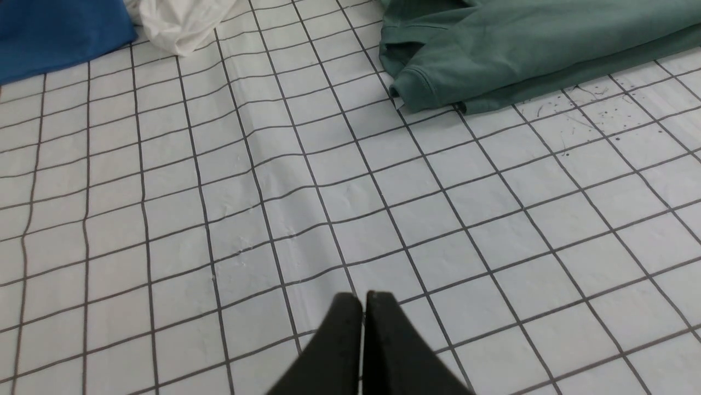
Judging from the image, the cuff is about 4.2 cm long.
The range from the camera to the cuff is 42.0 cm.
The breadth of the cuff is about 2.7 cm.
